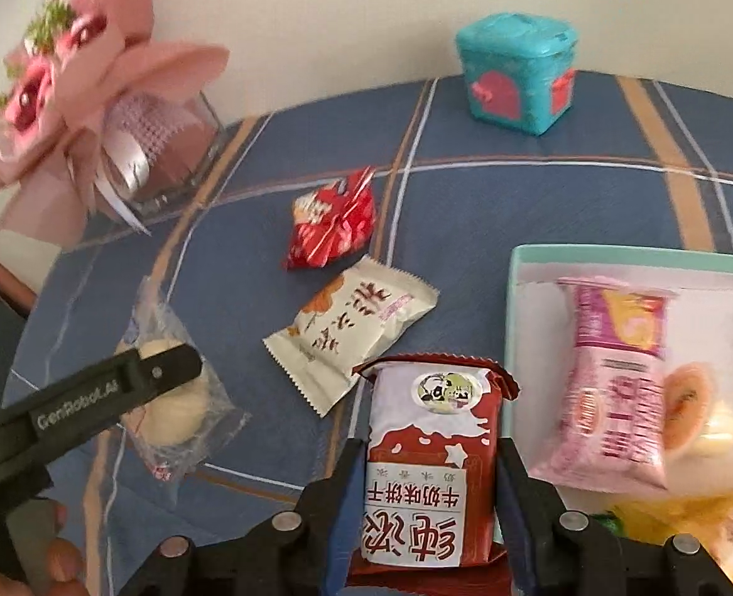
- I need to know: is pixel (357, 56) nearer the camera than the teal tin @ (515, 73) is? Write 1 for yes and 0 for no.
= 0
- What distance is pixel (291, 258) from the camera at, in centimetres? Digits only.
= 26.3
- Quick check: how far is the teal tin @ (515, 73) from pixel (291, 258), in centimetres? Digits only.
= 20.7
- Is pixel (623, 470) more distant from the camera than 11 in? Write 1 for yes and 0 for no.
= 0
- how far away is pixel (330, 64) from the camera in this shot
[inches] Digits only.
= 14.7
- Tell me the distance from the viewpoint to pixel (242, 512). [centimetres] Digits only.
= 19.1
